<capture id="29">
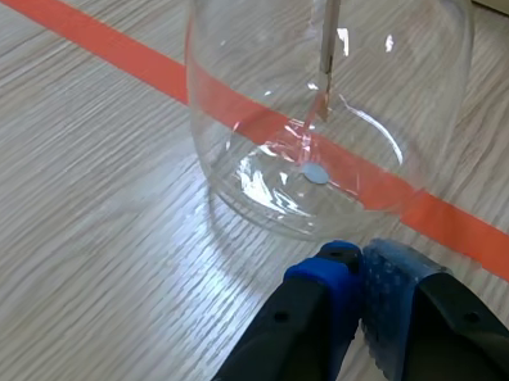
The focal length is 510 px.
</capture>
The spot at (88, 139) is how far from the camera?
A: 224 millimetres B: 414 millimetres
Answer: A
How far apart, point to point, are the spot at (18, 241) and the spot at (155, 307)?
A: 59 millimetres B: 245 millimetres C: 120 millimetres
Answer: A
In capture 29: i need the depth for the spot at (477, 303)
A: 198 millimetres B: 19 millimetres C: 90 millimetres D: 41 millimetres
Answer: C
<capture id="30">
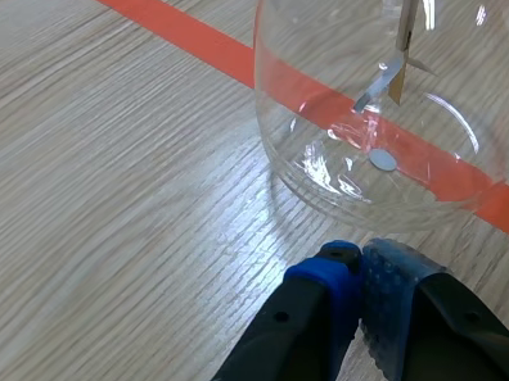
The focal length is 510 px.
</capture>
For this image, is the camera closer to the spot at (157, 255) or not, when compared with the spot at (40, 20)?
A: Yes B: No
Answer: A
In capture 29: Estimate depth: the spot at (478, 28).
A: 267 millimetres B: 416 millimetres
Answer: A
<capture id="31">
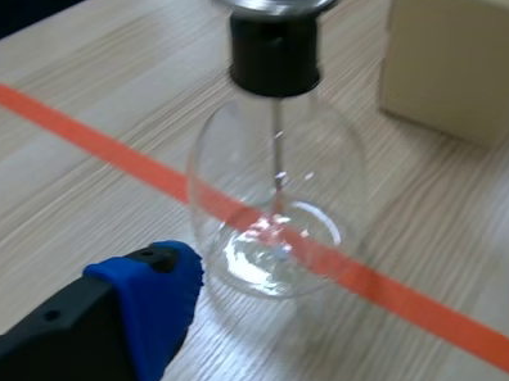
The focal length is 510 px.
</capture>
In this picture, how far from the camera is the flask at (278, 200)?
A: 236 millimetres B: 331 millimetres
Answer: A
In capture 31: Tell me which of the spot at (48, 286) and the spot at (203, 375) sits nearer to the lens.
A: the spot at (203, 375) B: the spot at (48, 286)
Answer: A
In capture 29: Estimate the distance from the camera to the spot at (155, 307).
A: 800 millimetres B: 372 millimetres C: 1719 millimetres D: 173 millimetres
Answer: D
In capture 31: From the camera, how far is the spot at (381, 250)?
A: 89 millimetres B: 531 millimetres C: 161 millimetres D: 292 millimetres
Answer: D
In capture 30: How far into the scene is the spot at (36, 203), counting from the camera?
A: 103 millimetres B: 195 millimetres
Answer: B
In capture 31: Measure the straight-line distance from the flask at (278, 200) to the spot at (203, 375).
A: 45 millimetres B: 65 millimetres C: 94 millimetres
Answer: C
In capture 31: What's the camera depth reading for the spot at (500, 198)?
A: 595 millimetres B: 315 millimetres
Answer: B
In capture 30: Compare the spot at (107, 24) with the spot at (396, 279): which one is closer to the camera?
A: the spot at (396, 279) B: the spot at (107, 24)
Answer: A
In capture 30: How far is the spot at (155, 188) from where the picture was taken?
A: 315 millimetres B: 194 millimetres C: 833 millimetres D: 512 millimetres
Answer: B
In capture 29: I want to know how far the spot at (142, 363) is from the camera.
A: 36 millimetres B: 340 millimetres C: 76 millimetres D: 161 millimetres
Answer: D
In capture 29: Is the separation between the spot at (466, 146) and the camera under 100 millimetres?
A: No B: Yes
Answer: A
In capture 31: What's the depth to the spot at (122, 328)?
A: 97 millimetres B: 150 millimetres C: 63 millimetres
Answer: A
